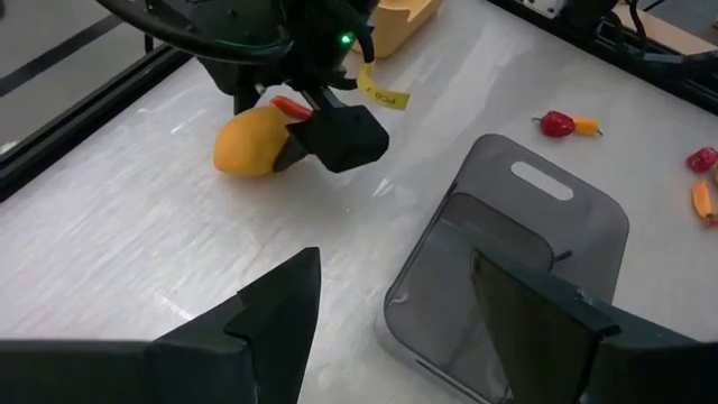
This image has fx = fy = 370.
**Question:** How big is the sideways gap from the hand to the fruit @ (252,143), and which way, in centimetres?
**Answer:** left 10.2

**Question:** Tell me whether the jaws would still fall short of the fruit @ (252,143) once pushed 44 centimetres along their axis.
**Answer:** no

